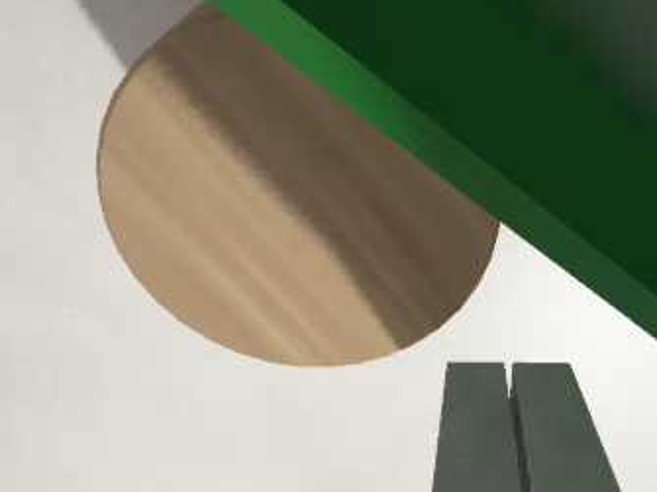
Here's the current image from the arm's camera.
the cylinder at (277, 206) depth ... 10 centimeters.
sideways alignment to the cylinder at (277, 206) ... Left 3 centimeters.
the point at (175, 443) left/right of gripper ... Left.
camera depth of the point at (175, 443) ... 17 centimeters.
